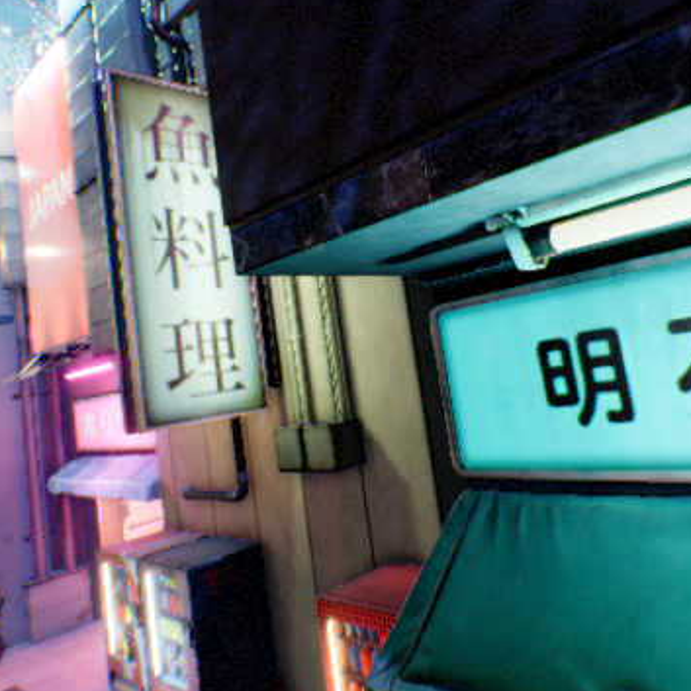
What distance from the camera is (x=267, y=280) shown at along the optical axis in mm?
6908

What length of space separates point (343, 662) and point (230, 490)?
2.73 metres

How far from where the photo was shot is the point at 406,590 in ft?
16.4

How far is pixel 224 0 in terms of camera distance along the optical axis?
211cm

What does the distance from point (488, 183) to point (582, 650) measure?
5.17 feet

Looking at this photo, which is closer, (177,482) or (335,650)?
(335,650)

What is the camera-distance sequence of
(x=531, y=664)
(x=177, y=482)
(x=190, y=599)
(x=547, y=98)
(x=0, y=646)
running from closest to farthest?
(x=547, y=98), (x=531, y=664), (x=190, y=599), (x=177, y=482), (x=0, y=646)

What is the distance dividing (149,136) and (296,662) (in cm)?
566

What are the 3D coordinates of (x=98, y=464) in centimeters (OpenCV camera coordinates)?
(-422, 200, 1146)

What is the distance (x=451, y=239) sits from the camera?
2084mm

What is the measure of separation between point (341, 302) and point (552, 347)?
383cm

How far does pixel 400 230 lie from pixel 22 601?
41.9 feet

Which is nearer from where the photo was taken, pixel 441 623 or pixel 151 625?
pixel 441 623

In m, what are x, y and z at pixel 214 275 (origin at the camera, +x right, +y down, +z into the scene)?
(-1.29, -0.74, 6.36)

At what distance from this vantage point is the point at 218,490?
7.70m

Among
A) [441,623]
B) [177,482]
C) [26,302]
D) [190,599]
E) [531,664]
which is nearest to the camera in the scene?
[531,664]

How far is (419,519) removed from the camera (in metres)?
5.60

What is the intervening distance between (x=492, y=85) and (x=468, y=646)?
189 centimetres

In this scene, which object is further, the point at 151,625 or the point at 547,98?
the point at 151,625

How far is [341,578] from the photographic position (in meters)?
6.43

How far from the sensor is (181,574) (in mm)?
6847

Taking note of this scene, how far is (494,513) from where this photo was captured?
2.61 meters

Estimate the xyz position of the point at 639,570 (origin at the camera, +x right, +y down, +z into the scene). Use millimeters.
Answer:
(991, 744, 2112)
